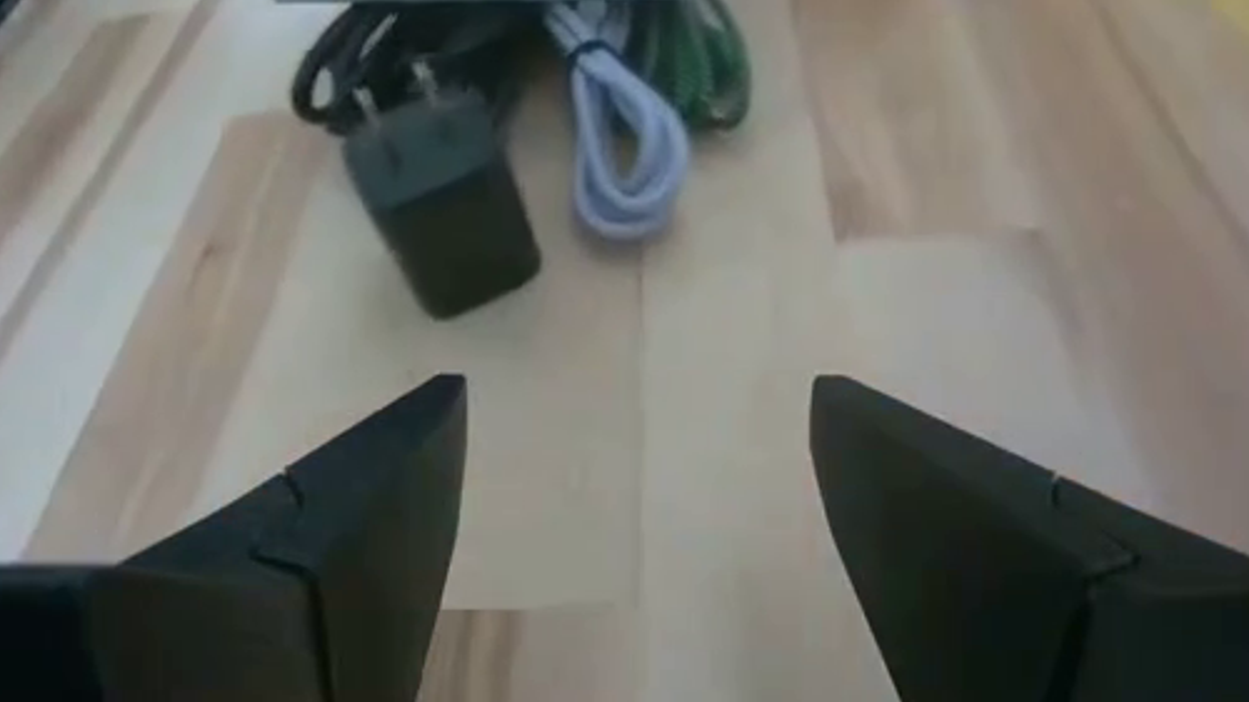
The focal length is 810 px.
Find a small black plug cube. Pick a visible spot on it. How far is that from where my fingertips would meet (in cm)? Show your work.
Where the fingertips would meet: pixel (645, 401), depth ≈ 10.9 cm
Small black plug cube: pixel (443, 196), depth ≈ 16.5 cm
Forward = object depth − fingertip depth = 16.5 − 10.9 = 5.6 cm
Right of the fingertips ≈ -3.5 cm
Down from the fingertips ≈ -3.2 cm
Total distance = √(forward² + right² + down²) = √(5.6² + (-3.5)² + (-3.2)²) = 7.3 cm
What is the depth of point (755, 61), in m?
0.227
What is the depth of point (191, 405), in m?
0.190
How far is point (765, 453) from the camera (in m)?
0.155
